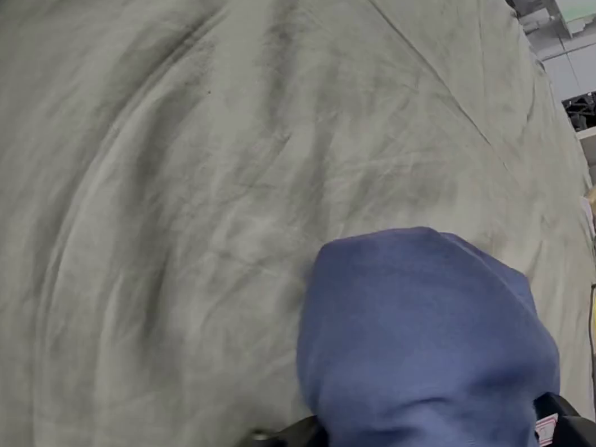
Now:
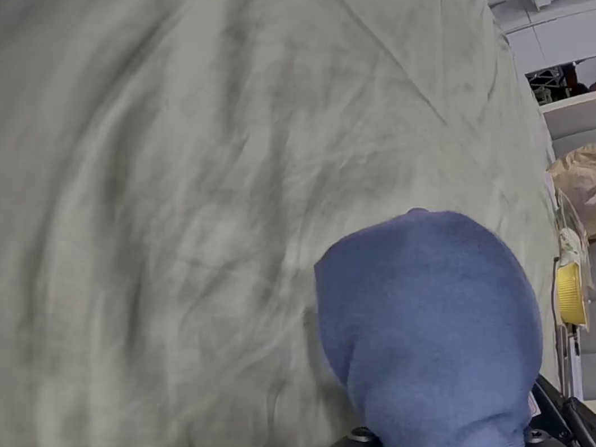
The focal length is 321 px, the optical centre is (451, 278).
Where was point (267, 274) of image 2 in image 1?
[301, 275]
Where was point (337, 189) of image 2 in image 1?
[380, 196]
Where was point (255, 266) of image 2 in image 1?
[290, 266]
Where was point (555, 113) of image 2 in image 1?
[591, 140]
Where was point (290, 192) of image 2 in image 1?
[332, 194]
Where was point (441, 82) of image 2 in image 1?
[481, 101]
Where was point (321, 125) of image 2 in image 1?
[365, 131]
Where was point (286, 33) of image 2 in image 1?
[331, 39]
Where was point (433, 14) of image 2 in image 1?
[472, 35]
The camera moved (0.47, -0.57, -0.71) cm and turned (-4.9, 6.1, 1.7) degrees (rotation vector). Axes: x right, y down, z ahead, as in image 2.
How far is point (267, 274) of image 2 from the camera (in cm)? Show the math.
Same point in image 1: (301, 275)
Lens distortion: too large to triangulate
Estimated depth ≈ 9.4 cm
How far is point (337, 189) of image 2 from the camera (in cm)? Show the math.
Same point in image 1: (380, 196)
Lens distortion: too large to triangulate
Estimated depth ≈ 12.9 cm
